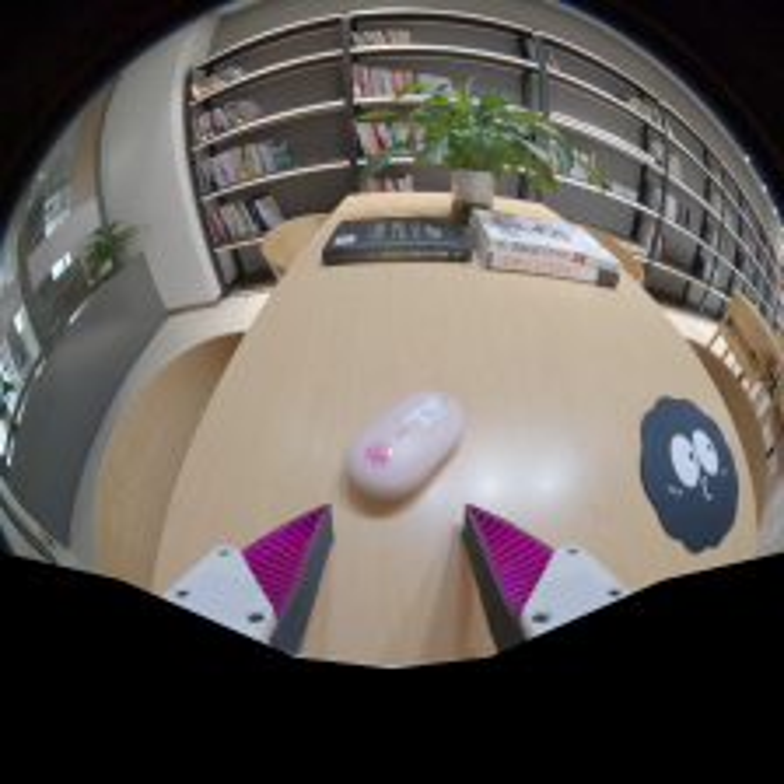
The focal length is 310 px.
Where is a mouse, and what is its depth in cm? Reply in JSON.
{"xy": [407, 439], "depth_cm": 20.8}
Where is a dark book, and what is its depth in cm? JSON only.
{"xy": [397, 239], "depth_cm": 46.4}
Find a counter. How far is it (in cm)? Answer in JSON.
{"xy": [316, 351], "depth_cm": 32.5}
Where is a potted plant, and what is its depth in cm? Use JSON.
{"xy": [481, 141], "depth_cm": 37.9}
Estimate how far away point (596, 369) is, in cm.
29.0
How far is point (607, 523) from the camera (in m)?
0.178
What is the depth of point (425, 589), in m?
0.167
